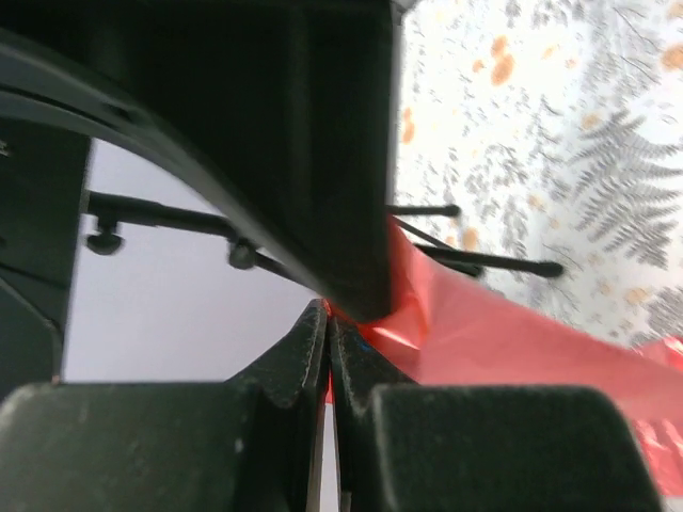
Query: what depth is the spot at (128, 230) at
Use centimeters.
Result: Its depth is about 56.4 cm.
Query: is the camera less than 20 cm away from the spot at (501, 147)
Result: No
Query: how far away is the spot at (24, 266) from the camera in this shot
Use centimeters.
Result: 28.3 cm, roughly.
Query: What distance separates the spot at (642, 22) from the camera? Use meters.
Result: That's 0.390 m.
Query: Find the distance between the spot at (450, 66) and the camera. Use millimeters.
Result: It's about 643 mm away.
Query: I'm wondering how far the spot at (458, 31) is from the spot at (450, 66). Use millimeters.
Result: That's roughly 53 mm.
